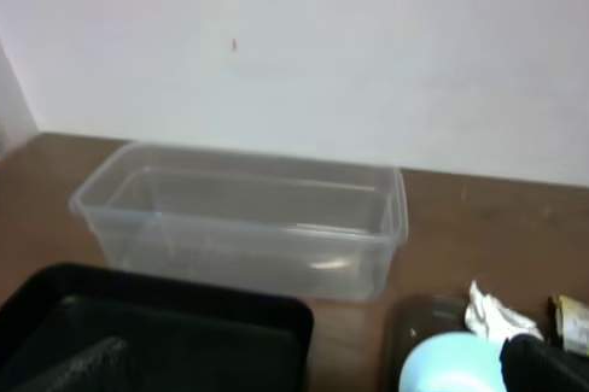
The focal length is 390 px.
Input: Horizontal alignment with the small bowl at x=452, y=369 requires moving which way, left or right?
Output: right
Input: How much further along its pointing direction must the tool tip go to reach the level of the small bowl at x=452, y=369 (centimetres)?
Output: about 17.3 centimetres
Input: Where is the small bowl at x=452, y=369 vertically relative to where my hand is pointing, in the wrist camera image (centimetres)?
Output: 19.2 centimetres down
